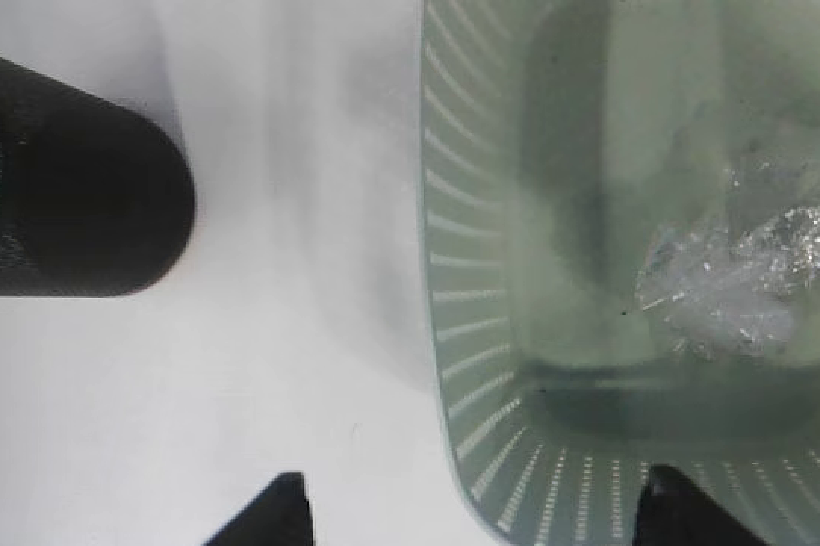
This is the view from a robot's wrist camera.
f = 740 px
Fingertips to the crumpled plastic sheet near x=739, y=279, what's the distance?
0.187 m
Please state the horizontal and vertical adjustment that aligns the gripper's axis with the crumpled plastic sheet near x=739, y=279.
0.102 m right / 0.022 m down
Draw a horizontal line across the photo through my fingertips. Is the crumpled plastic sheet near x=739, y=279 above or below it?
above
